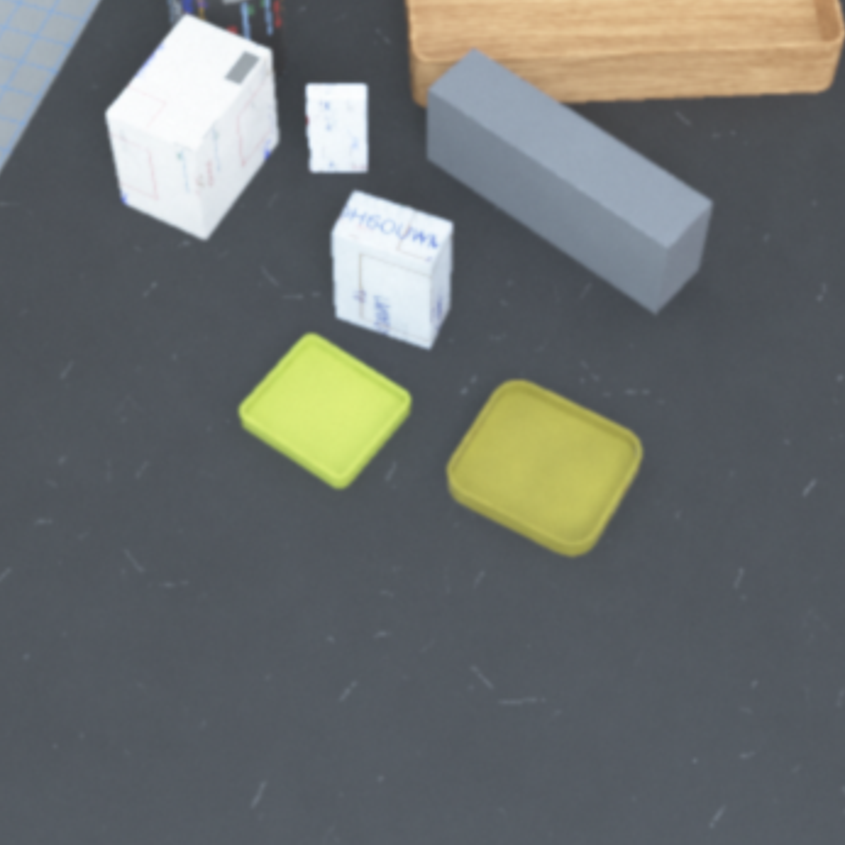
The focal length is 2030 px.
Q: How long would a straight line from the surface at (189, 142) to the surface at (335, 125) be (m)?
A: 0.096m.
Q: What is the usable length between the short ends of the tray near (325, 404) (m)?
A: 0.067m.
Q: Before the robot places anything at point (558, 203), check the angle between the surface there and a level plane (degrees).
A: 90°.
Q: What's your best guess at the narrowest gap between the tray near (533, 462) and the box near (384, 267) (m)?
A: 0.049m.
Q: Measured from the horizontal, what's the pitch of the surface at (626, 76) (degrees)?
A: 90°.
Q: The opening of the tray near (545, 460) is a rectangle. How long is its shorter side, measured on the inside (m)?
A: 0.073m.
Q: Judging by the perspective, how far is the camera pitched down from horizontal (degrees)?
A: 60°.
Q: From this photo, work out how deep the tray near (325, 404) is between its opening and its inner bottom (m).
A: 0.008m.
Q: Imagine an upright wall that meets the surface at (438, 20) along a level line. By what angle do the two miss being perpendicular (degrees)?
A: 0°.
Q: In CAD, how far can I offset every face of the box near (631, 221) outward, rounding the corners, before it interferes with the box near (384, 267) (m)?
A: 0.071m.
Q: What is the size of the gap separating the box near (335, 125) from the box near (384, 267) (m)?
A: 0.074m.
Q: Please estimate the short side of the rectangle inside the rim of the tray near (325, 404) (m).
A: 0.060m.
